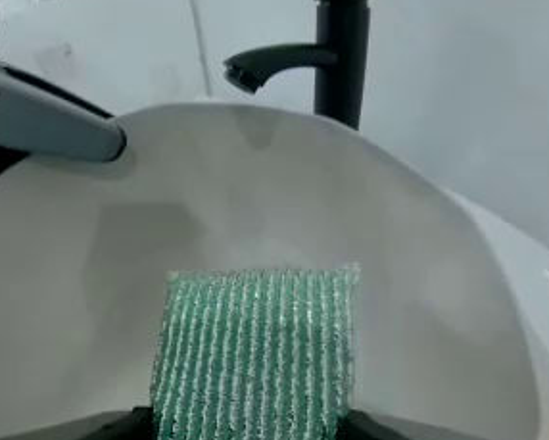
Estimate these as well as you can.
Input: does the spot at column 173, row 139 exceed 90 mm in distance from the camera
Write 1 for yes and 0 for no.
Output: 1
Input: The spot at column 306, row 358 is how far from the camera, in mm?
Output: 90 mm
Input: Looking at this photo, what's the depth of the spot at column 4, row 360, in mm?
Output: 128 mm
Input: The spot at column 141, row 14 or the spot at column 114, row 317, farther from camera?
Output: the spot at column 141, row 14
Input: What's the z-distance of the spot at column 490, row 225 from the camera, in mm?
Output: 271 mm
